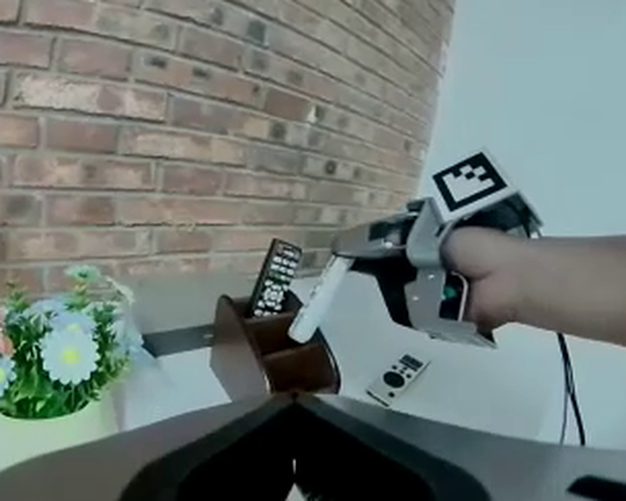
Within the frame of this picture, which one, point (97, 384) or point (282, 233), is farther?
point (282, 233)

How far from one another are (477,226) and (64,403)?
1.221 ft

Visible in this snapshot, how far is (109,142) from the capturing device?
0.41 m

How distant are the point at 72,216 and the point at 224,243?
0.29m

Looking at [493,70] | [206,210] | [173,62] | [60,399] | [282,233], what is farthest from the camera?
[493,70]

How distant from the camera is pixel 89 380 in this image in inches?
8.30

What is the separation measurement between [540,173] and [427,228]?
773 millimetres

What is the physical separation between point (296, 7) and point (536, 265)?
2.045 feet

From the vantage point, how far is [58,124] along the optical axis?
1.145 feet

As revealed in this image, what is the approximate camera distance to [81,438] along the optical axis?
205 mm

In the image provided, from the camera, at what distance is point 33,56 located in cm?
29.0

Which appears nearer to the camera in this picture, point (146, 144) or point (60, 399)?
point (60, 399)

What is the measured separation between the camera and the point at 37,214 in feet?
1.21

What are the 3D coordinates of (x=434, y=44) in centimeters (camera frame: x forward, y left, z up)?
(84.5, -39.0, 64.7)

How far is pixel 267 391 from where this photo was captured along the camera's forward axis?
0.987 ft

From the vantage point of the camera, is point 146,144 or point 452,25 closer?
point 146,144

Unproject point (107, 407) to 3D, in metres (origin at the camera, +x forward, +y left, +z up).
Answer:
(0.241, 0.192, -0.151)

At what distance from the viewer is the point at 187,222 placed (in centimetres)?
54.9

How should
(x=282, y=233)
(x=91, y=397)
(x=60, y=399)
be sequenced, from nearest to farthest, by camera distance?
(x=60, y=399) < (x=91, y=397) < (x=282, y=233)

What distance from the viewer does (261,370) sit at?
0.31 metres

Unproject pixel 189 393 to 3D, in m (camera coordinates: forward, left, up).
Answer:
(0.359, 0.156, -0.185)

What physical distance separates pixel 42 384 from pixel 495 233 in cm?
37.1

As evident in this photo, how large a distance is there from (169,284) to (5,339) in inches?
14.56
